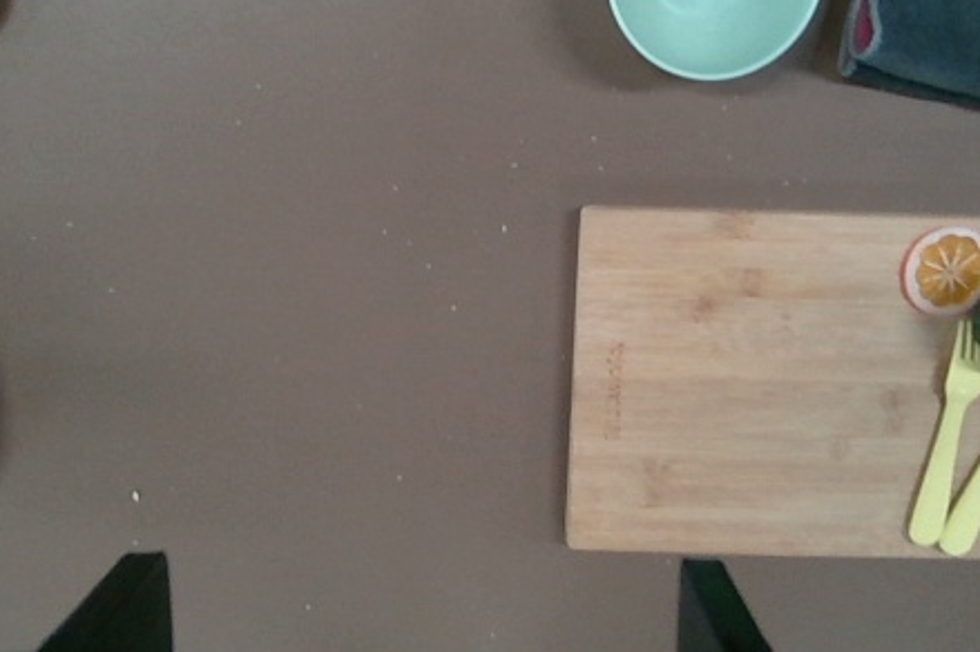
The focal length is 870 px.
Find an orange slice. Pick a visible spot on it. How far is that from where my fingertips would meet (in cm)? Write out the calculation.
Where the fingertips would meet: at (432, 580), depth ~ 16.4 cm
Orange slice: at (947, 271), depth ~ 54.1 cm
Ahead = object depth - fingertip depth = 54.1 - 16.4 = 37.7 cm
Right of the fingertips ~ 29.9 cm
Down from the fingertips ~ -5.6 cm
Distance = sqrt(ahead**2 + right**2 + down**2) = sqrt(37.7**2 + 29.9**2 + (-5.6)**2) = 48.4 cm
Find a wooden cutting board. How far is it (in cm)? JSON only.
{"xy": [760, 371], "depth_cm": 56.3}
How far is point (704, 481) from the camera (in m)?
0.582
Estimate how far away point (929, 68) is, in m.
0.500
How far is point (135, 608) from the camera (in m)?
0.135
